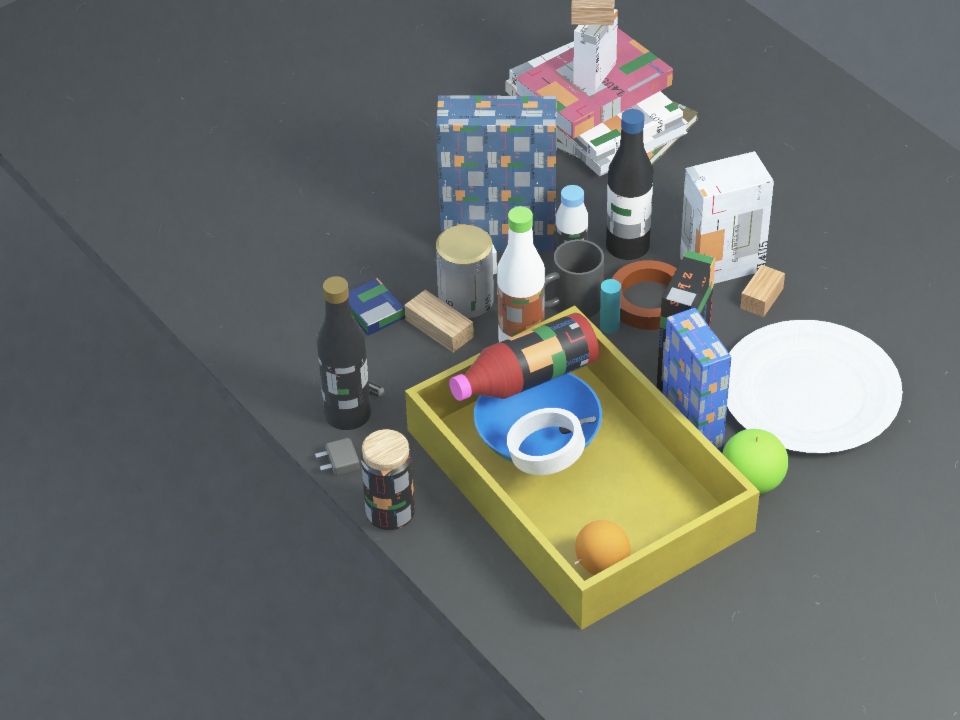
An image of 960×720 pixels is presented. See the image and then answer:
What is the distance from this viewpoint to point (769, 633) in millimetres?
2594

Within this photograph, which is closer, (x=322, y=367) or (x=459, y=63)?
(x=322, y=367)

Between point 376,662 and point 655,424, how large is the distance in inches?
34.72

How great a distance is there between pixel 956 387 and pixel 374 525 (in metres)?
0.775

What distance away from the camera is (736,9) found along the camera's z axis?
3.397m

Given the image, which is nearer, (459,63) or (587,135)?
(587,135)

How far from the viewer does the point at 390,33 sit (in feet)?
11.069

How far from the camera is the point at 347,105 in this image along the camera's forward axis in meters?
3.261

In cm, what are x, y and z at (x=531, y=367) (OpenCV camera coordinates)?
(6.4, 0.9, 274.0)

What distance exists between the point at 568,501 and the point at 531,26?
94.0 cm

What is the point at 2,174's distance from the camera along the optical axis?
168.42 inches

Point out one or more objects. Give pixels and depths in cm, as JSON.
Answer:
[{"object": "box", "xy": [498, 164], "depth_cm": 292.5}]

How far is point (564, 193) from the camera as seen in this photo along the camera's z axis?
2919 millimetres

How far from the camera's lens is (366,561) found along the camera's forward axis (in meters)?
3.614

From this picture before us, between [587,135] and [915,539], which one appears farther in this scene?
[587,135]

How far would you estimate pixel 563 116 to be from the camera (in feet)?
10.185

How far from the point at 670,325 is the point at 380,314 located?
0.433 metres

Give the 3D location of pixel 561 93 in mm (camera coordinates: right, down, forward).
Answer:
(115, -377, 3137)
